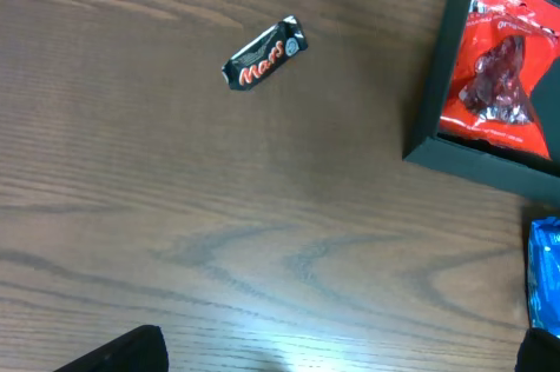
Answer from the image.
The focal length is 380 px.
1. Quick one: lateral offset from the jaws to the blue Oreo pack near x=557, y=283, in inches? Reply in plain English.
7.3 in to the right.
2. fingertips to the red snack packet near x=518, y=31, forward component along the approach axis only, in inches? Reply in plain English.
Around 11.6 in to go.
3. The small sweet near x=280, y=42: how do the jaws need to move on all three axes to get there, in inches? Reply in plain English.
To get to the small sweet near x=280, y=42: 2.0 in to the left, 2.3 in up and 11.7 in forward.
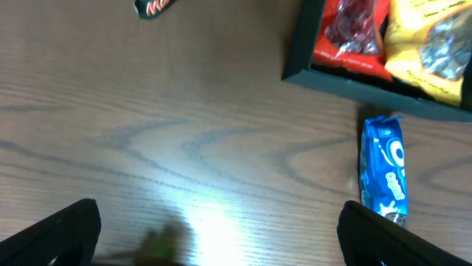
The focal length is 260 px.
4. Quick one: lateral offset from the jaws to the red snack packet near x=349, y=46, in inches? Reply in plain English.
5.8 in to the right.
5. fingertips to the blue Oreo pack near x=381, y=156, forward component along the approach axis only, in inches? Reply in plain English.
Around 7.0 in to go.
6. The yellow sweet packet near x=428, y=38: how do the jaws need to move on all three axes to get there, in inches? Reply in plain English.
To get to the yellow sweet packet near x=428, y=38: 9.0 in to the right, 1.2 in up and 8.7 in forward.
